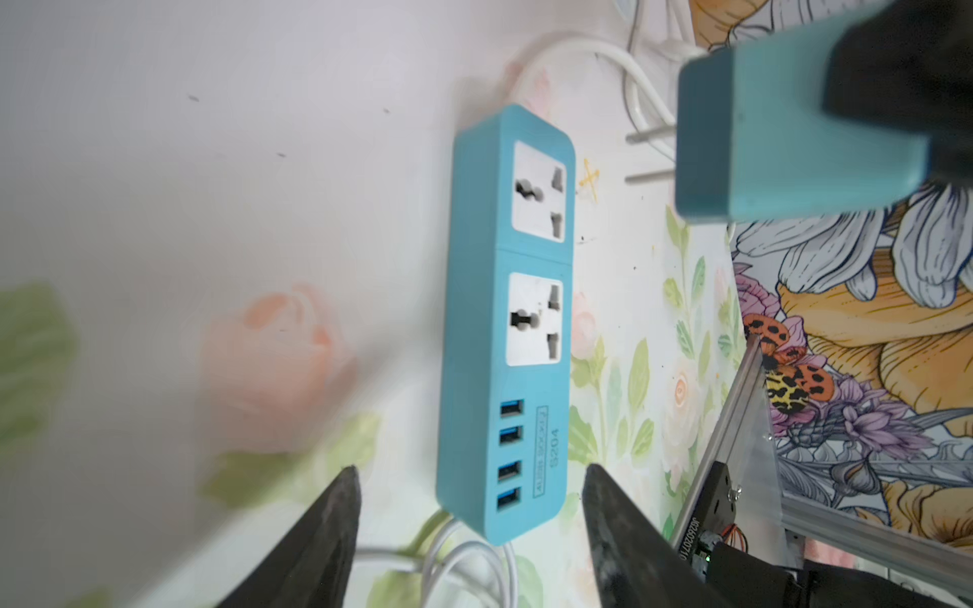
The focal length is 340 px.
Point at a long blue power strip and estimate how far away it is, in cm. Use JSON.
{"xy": [501, 476], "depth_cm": 13.2}
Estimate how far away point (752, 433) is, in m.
0.444
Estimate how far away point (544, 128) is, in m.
0.148
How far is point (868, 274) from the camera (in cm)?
38.2
